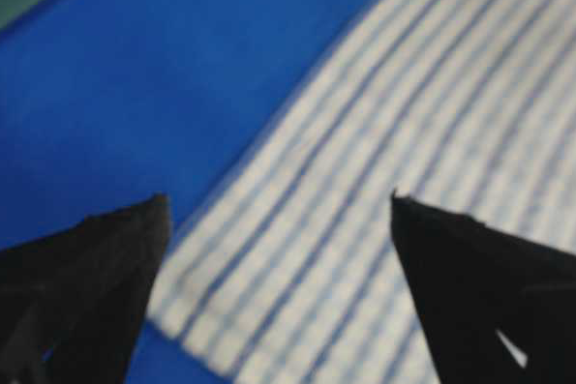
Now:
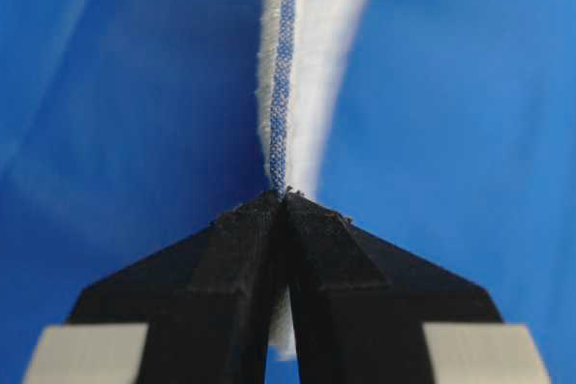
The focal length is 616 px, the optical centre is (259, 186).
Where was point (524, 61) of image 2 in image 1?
out of view
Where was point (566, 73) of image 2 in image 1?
out of view
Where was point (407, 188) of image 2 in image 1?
out of view
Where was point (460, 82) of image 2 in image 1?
out of view
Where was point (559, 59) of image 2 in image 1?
out of view
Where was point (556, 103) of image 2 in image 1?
out of view
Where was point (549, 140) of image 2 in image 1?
out of view
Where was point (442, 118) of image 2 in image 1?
out of view
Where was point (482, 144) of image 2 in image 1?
out of view
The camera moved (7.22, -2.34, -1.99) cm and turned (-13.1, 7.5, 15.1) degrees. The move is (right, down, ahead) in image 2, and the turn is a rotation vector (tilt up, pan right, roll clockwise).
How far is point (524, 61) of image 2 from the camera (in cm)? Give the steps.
In image 1: out of view, so can't triangulate
Depth by eye ≈ 35.1 cm
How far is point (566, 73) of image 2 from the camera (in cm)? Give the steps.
In image 1: out of view, so can't triangulate
Depth by eye ≈ 35.2 cm
